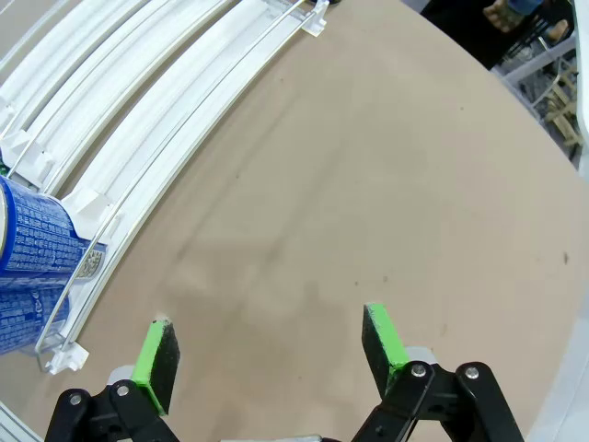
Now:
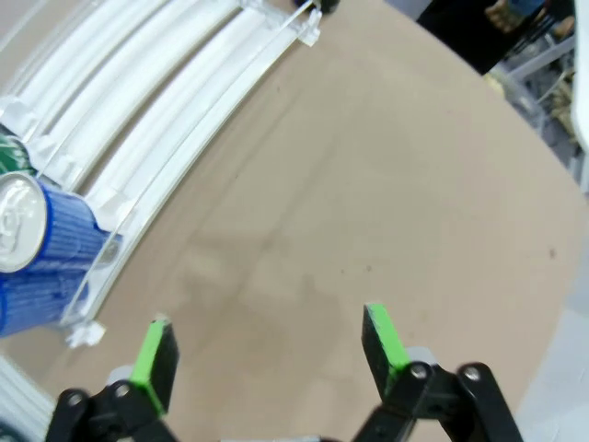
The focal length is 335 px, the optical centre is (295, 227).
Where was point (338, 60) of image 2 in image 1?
[345, 52]
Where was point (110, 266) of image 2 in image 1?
[93, 280]
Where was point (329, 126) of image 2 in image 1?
[337, 122]
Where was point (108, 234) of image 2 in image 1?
[88, 243]
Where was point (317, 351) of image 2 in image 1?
[329, 372]
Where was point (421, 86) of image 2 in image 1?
[432, 81]
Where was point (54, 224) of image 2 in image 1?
[21, 230]
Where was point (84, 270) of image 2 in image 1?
[61, 285]
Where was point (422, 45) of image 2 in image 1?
[431, 40]
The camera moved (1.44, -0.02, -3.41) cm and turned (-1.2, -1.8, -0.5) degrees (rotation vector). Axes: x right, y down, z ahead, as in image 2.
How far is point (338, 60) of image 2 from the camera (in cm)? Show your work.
Same point in image 1: (345, 52)
Lens distortion: too large to triangulate
Estimated depth ≈ 32.4 cm
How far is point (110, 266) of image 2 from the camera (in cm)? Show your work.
Same point in image 1: (93, 280)
Lens distortion: too large to triangulate
Estimated depth ≈ 25.6 cm
